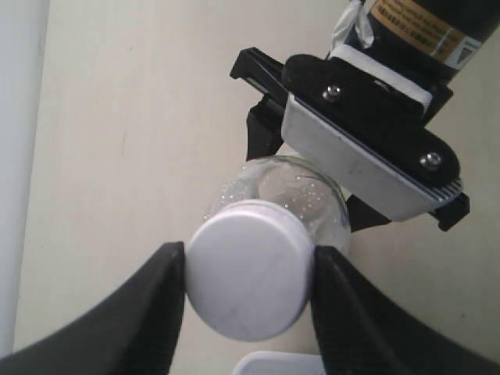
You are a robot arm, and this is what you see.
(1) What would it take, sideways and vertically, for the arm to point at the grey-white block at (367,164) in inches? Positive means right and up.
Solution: [+1.8, +0.8]
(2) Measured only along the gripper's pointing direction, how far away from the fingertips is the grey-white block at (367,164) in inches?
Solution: 1.7
